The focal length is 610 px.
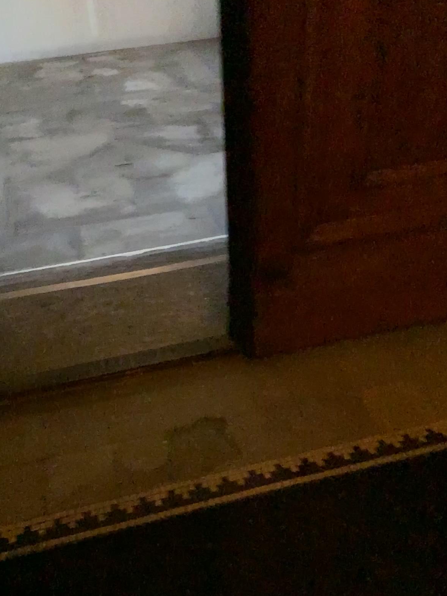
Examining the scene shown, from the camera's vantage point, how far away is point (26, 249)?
427 centimetres

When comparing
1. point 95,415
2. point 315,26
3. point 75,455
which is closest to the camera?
point 315,26

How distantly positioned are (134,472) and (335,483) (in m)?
0.57

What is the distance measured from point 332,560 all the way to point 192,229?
10.3 ft

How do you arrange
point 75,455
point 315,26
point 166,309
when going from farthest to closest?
point 166,309, point 75,455, point 315,26

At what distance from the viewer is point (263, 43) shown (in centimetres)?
153

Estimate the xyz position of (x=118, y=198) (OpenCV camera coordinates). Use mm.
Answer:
(-871, -824, 4981)

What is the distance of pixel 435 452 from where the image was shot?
1777 mm

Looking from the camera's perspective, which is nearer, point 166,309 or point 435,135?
point 435,135

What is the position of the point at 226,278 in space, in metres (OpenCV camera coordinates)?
(0.01, -0.07, 2.25)

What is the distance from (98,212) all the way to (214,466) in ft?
11.1

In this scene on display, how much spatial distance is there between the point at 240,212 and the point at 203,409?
25.2 inches

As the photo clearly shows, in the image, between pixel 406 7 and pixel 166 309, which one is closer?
pixel 406 7

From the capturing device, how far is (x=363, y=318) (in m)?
2.14

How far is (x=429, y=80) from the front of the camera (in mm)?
1732

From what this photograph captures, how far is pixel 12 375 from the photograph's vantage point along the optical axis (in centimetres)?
207

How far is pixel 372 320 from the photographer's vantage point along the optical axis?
2.16m

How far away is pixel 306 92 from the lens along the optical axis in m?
1.63

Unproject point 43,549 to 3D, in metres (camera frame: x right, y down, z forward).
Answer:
(-0.47, 0.66, 1.56)

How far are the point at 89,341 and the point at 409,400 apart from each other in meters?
1.13

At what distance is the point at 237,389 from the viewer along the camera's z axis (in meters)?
2.02

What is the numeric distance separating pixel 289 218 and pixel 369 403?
2.12ft
